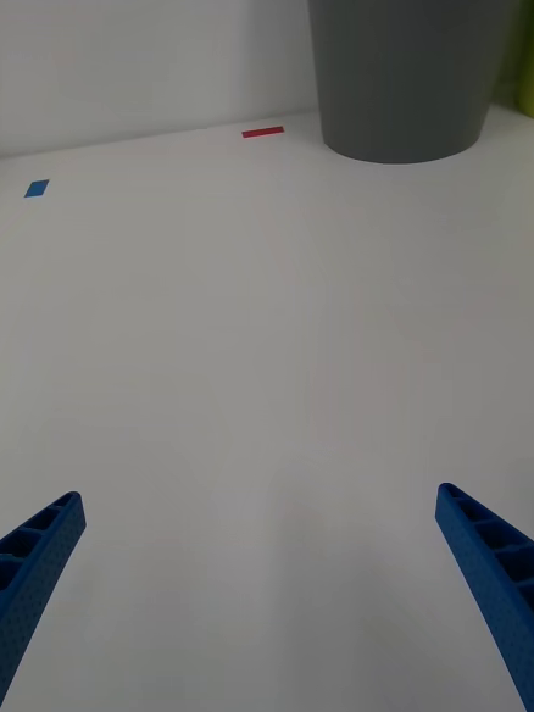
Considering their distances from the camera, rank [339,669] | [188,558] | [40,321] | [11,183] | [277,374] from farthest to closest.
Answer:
[11,183] → [40,321] → [277,374] → [188,558] → [339,669]

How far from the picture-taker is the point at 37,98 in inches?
20.65

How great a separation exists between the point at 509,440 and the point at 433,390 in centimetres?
4.1

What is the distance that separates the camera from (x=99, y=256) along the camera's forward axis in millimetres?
373

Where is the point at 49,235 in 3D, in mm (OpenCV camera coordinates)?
(-186, -103, 408)

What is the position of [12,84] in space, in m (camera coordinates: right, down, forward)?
(-0.273, -0.292, 0.515)

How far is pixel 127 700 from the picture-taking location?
150 mm

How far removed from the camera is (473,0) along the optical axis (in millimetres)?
349

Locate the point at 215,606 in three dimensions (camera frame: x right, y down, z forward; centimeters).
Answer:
(-1.9, 9.0, 16.9)

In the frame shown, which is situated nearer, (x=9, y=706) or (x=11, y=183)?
(x=9, y=706)

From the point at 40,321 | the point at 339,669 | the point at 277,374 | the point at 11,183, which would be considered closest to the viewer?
the point at 339,669

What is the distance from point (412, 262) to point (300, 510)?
200mm

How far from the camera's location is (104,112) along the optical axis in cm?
54.1

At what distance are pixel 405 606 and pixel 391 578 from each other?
0.010m

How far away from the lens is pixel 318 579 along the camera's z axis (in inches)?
6.79

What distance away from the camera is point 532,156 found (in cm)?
42.4

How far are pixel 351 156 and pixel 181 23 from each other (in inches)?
8.95

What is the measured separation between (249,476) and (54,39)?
513mm

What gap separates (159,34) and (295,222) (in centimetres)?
28.7

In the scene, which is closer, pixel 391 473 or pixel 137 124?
pixel 391 473

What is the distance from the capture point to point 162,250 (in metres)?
0.369

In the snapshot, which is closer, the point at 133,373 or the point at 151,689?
the point at 151,689

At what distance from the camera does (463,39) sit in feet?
1.207
